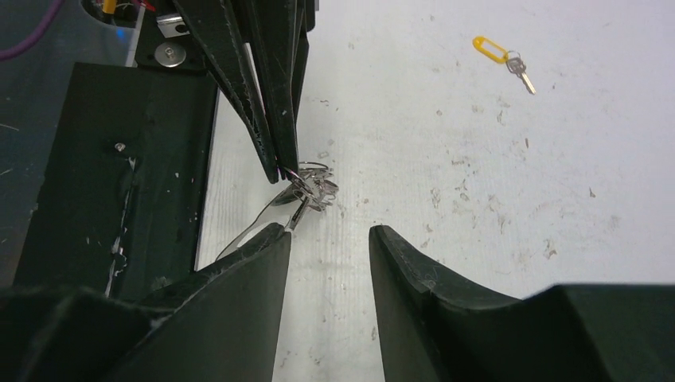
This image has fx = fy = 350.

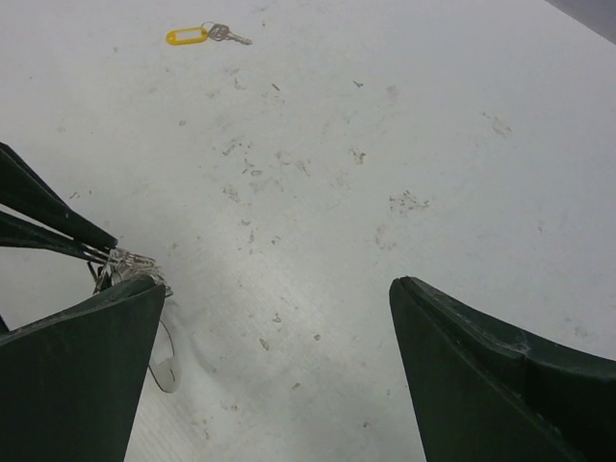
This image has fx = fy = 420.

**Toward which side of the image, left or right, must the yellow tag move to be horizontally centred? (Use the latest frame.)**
Right.

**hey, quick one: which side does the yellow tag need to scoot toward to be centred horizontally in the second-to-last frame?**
Left.

